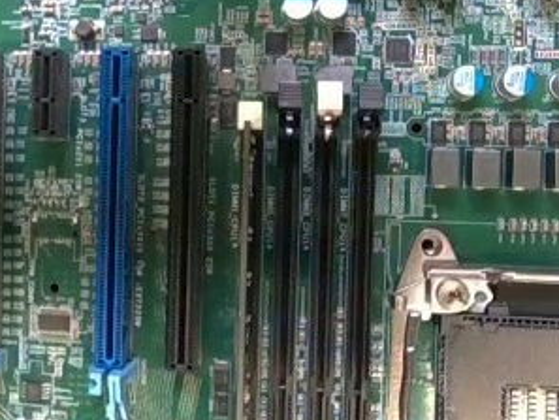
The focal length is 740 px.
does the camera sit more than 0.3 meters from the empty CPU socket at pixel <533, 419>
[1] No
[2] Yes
1

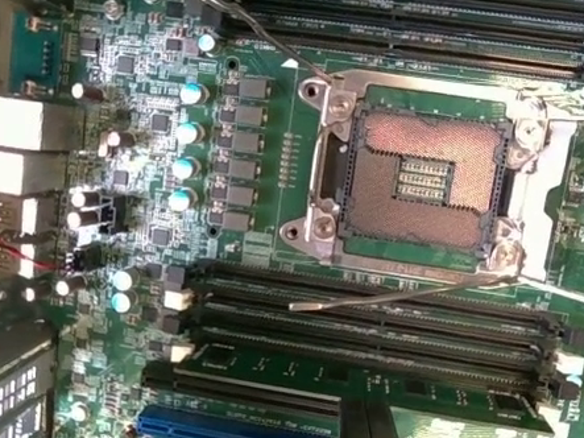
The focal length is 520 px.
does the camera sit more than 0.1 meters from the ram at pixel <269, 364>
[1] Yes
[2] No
1

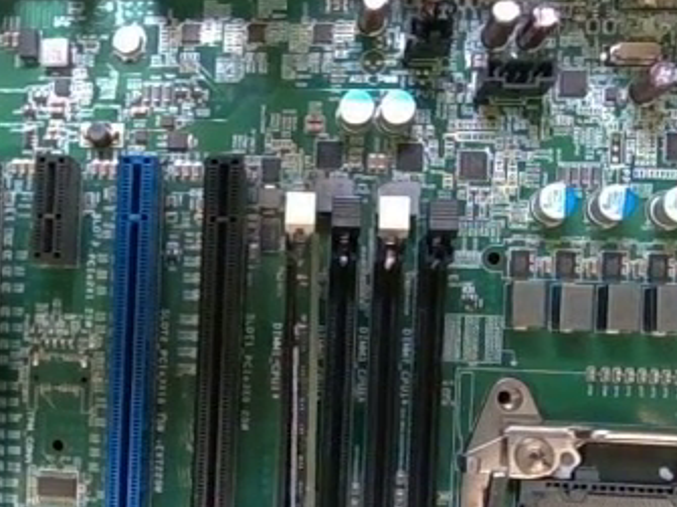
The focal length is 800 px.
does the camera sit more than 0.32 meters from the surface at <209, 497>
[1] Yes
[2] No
2

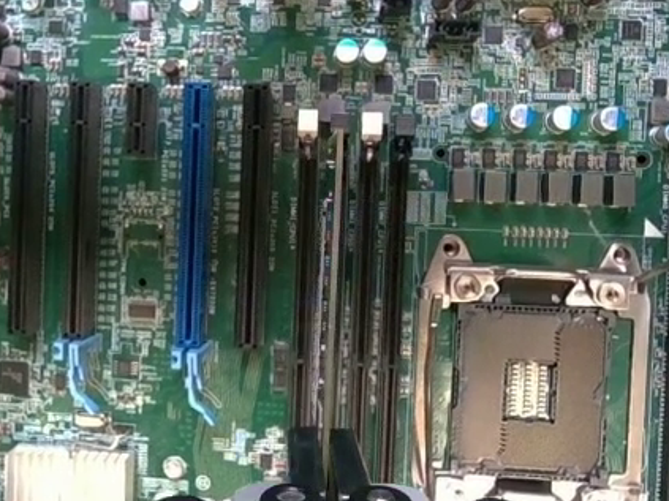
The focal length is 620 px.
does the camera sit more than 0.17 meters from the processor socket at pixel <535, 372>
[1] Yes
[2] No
1

